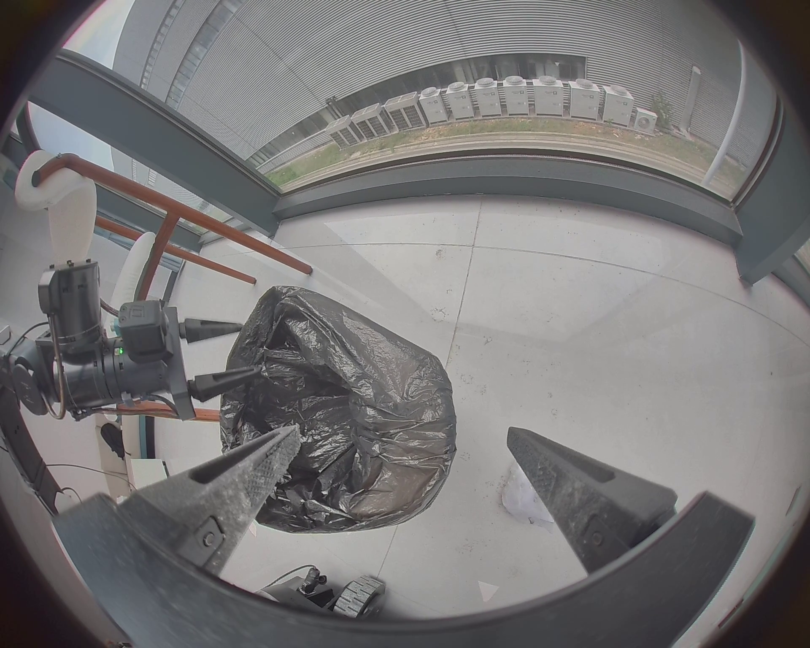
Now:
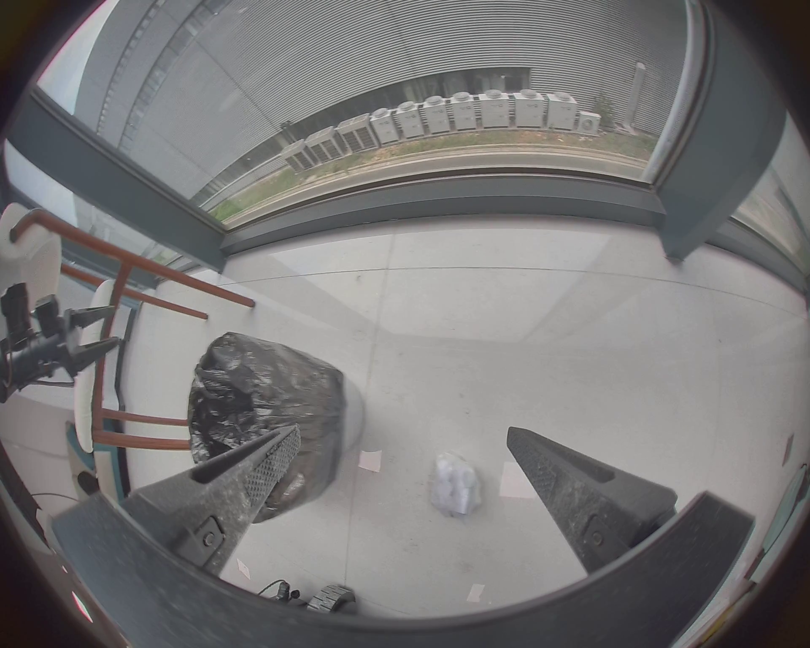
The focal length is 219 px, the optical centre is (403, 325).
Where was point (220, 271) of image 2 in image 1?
[272, 235]
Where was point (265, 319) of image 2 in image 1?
[323, 289]
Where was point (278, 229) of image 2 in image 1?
[343, 193]
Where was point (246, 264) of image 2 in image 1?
[300, 229]
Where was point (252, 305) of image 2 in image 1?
[309, 272]
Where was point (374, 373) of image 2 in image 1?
[454, 359]
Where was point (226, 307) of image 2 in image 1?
[280, 273]
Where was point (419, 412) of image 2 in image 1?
[501, 408]
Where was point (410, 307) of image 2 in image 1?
[500, 290]
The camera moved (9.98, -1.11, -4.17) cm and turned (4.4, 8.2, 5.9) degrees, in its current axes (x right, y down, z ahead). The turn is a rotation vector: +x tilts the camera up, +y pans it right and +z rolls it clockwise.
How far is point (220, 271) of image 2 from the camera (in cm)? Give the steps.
Match in image 1: (272, 235)
Lens distortion: too large to triangulate
Estimated depth ~ 74.2 cm
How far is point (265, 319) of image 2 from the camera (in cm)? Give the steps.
Match in image 1: (323, 289)
Lens distortion: too large to triangulate
Estimated depth ~ 57.0 cm
